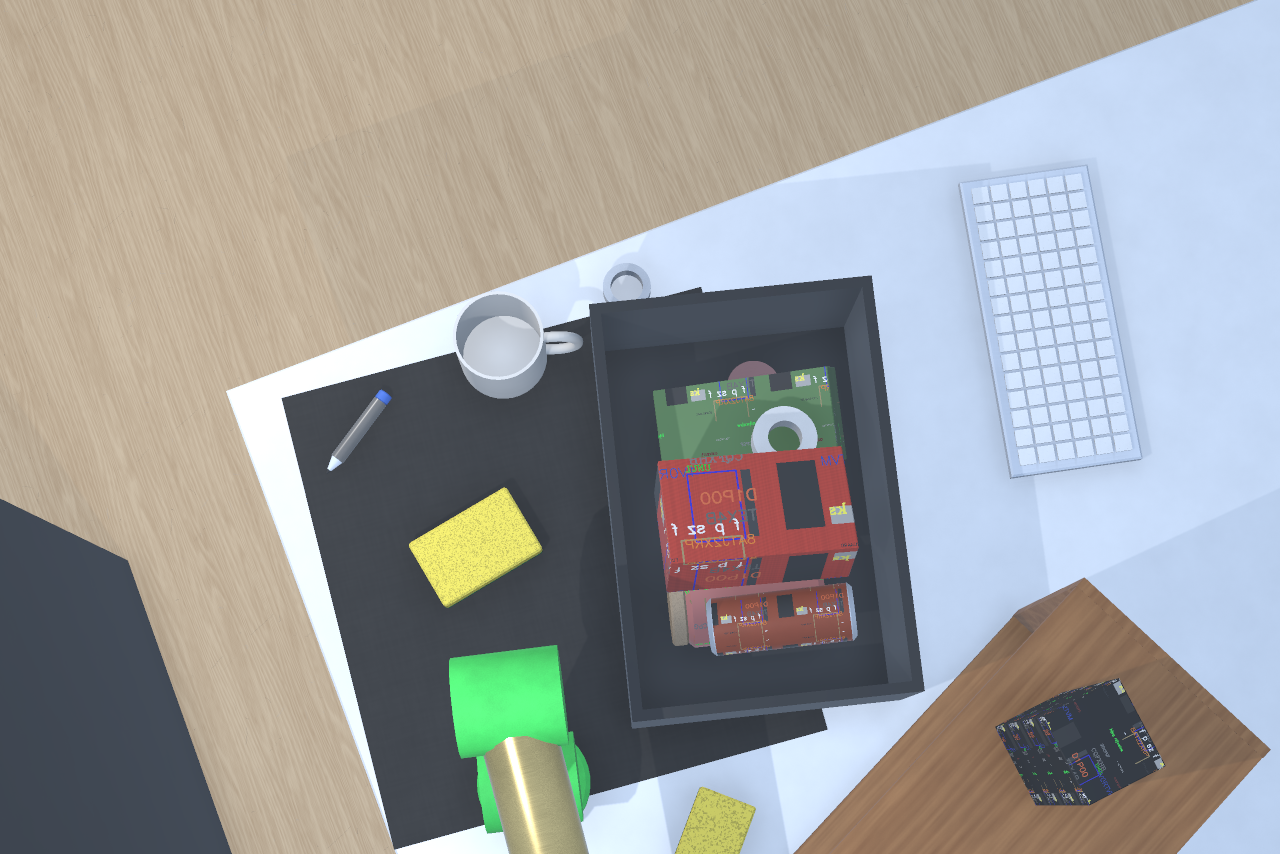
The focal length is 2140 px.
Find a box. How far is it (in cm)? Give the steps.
Position in the image: (755, 519)
Endpoints: (658, 527), (852, 510)
Apparent size = √((852 - 658)² + (527 - 510)²) = 195 px
True size ≈ 17.3 cm
Distance = focal length · true size / apparent size = 2140 · 17.3 / 195 = 189.9 cm
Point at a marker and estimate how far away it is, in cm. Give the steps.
Position in the image: (359, 429)
Endpoints: (326, 473), (386, 393)
Apparent size = √((386 - 326)² + (473 - 393)²) = 100 px
True size ≈ 9.7 cm
Distance = focal length · true size / apparent size = 2140 · 9.7 / 100 = 207.6 cm
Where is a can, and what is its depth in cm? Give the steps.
Position in the image: (781, 619)
Endpoints: (708, 627), (854, 611)
Apparent size = √((854 - 708)² + (627 - 611)²) = 147 px
True size ≈ 13.2 cm
Distance = focal length · true size / apparent size = 2140 · 13.2 / 147 = 192.2 cm
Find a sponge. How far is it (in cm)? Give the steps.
Position in the image: (475, 547)
Endpoints: (427, 576), (524, 518)
Apparent size = √((524 - 427)² + (576 - 518)²) = 113 px
True size ≈ 10.8 cm
Distance = focal length · true size / apparent size = 2140 · 10.8 / 113 = 204.5 cm
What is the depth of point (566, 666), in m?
2.067
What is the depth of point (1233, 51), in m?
2.179
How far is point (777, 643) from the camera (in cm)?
194.8
